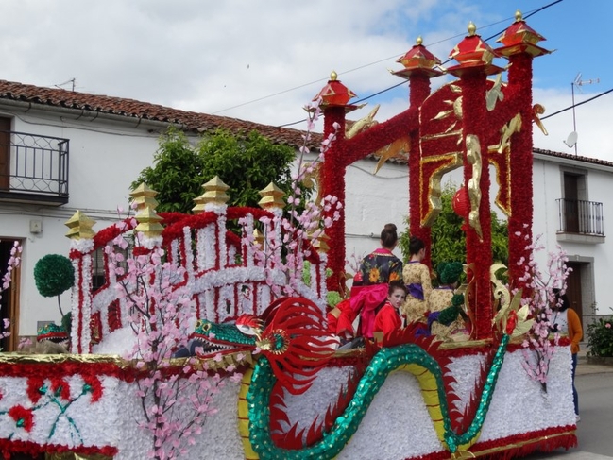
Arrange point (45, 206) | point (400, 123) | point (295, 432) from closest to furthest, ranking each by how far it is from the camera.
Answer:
point (295, 432)
point (400, 123)
point (45, 206)

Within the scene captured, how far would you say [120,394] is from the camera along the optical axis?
151 inches

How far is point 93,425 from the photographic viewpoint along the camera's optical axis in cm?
390

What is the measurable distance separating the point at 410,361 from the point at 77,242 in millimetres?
2451

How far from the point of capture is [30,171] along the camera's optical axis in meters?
14.1

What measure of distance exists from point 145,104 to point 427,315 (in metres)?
11.1

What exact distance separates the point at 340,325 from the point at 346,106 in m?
2.70

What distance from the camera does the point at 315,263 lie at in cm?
584

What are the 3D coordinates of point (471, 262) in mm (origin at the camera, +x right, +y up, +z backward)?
(1448, -281, -6598)

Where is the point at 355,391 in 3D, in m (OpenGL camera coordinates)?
(0.33, -1.10, -5.11)

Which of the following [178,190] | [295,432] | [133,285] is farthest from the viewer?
[178,190]

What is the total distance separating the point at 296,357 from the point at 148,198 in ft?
4.28

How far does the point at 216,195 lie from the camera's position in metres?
5.06

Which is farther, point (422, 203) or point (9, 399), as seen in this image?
point (422, 203)

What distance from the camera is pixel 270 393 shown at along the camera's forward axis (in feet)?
14.8

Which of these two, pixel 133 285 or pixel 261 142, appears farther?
pixel 261 142

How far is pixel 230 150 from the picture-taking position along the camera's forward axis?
11.3 m

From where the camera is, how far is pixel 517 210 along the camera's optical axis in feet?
24.3

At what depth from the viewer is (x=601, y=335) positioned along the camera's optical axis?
1670 centimetres

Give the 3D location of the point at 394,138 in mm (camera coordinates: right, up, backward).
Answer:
(974, 1016, -8352)

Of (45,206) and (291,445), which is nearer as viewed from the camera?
(291,445)

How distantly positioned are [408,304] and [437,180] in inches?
65.5

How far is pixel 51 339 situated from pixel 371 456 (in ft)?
9.20
